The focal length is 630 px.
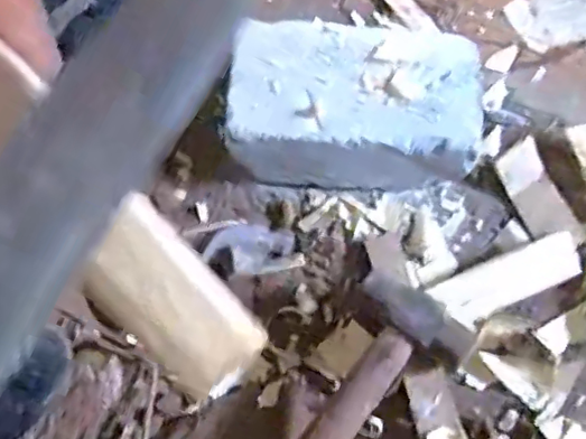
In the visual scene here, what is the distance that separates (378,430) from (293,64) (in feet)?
0.975

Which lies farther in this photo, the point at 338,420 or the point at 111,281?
the point at 338,420

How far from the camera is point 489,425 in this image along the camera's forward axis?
0.479 meters

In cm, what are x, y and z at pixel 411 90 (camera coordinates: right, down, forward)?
(9.5, -10.4, 50.3)

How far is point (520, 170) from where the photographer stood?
0.547 meters

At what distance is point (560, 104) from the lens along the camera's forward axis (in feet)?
1.871

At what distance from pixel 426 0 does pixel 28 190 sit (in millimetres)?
560

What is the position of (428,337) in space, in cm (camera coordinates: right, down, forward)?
(10.1, 8.8, 46.4)

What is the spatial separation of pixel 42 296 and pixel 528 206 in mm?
473

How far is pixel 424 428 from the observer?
46.6 cm

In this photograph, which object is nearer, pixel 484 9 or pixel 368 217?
pixel 368 217

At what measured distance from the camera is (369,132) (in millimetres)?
495

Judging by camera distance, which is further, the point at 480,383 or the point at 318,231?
the point at 318,231

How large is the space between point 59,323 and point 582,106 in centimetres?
49.7

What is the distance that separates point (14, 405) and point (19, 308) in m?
0.385

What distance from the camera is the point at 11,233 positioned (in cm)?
14.9

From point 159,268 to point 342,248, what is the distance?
387 mm

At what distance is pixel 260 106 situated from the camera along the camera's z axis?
0.507 meters

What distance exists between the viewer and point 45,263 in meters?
0.153

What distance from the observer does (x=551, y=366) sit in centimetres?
48.7

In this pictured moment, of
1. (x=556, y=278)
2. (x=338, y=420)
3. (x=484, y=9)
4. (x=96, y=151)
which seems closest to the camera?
(x=96, y=151)

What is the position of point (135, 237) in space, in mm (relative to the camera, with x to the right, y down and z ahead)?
(-42, 5, 166)

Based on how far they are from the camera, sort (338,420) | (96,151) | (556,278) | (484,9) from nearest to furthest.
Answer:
(96,151) < (338,420) < (556,278) < (484,9)
